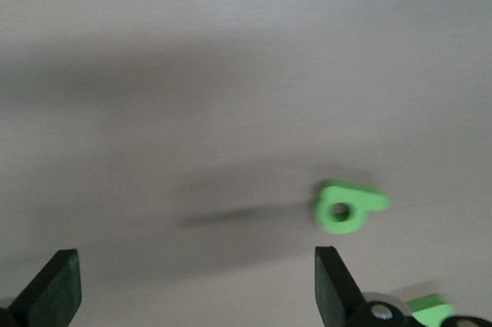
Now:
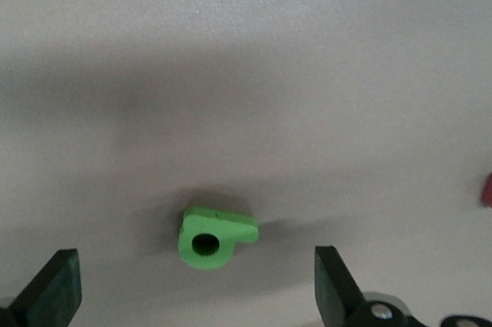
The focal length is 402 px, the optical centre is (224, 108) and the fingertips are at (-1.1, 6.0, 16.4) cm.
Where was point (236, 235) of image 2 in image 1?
[367, 204]
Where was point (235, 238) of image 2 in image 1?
[366, 206]
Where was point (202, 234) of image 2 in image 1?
[340, 203]
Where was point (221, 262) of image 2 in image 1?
[356, 227]
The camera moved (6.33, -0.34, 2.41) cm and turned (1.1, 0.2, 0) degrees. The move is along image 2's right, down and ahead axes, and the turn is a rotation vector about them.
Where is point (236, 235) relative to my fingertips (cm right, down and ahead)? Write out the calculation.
Match in image 1: (367, 204)
Lens distortion: small
Without the rotation = (367, 204) rotated by (-1.1, -0.2, 0) degrees = (366, 212)
Parallax in x = 366 - 236 = 130 px
Pixels from centre = 366 - 224 = 142 px
Depth = (focal length · move right - pixels from centre · move ahead) / parallax = (402 · 6.33 - 142 · 2.41) / 130 = (2544.66 - 342.22) / 130 = 2202.44 / 130 = 16.9 cm
Right of the camera = (x - centre x) · depth / focal length = (236 - 224) · 16.9 / 402 = 0.5 cm
Down from the camera = (y - centre y) · depth / focal length = (235 - 108) · 16.9 / 402 = 5.3 cm
From the fingertips = (right, down, depth) - fingertips = (0.5, 5.3, 16.9) - (-1.1, 6.0, 16.4) = (1.6, -0.7, 0.5) cm
Between the fingers? maybe
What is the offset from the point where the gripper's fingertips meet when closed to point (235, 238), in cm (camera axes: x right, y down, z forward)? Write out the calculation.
Match in image 1: (366, 206)
Lens distortion: small
Without the rotation = (366, 206) rotated by (-1.1, -0.2, 0) degrees = (365, 214)
Parallax in x = 365 - 235 = 130 px
Pixels from centre = 365 - 224 = 141 px
Depth = (focal length · move right - pixels from centre · move ahead) / parallax = (402 · 6.33 - 141 · 2.41) / 130 = (2544.66 - 339.81) / 130 = 2204.85 / 130 = 17.0 cm
Right of the camera = (x - centre x) · depth / focal length = (235 - 224) · 17.0 / 402 = 0.5 cm
Down from the camera = (y - centre y) · depth / focal length = (238 - 108) · 17.0 / 402 = 5.5 cm
From the fingertips = (right, down, depth) - fingertips = (0.5, 5.5, 17.0) - (-1.1, 6.0, 16.4) = (1.6, -0.5, 0.6) cm
Between the fingers? maybe
